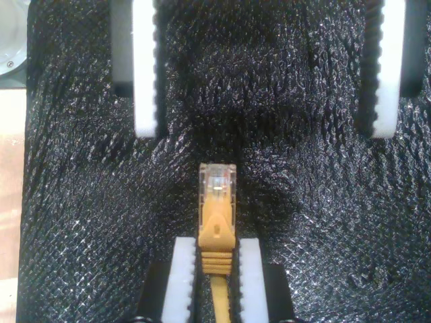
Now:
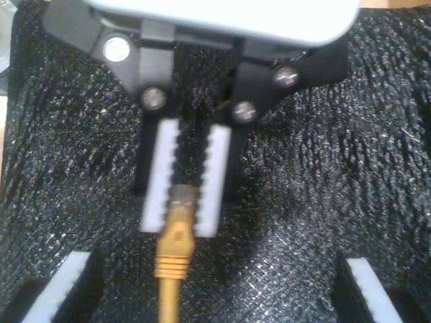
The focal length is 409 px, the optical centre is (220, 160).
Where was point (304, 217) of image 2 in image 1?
[330, 194]
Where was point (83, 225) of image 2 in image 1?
[108, 210]
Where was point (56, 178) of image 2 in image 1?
[79, 165]
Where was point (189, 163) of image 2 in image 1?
[210, 143]
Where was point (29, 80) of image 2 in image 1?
[47, 68]
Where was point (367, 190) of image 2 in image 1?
[394, 163]
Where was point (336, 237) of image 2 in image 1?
[364, 213]
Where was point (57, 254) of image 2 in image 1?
[83, 240]
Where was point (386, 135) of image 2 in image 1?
[412, 106]
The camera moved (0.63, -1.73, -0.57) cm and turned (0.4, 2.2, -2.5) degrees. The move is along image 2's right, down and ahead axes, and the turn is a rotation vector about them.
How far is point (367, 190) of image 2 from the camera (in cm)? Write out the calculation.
Match in image 1: (394, 163)
Lens distortion: small
With the camera's turn undone = (394, 163) rotated by (-0.4, -2.2, 2.5) degrees = (375, 173)
Disparity in y = 173 - 190 = -17 px
Pixels from centre = 173 - 160 = 13 px
Depth = (focal length * move down - pixels from centre * move ahead) / disparity = (409 * (-1.73) - 13 * (-0.57)) / (-17) = (-707.57 - (-7.41)) / (-17) = -700.16 / (-17) = 41.2 cm
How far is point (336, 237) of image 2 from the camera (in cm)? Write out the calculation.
Match in image 1: (364, 213)
Lens distortion: small
With the camera's turn undone = (364, 213) rotated by (-0.4, -2.2, 2.5) degrees = (344, 221)
Disparity in y = 221 - 237 = -16 px
Pixels from centre = 221 - 160 = 61 px
Depth = (focal length * move down - pixels from centre * move ahead) / disparity = (409 * (-1.73) - 61 * (-0.57)) / (-16) = (-707.57 - (-34.77)) / (-16) = -672.8 / (-16) = 42.0 cm
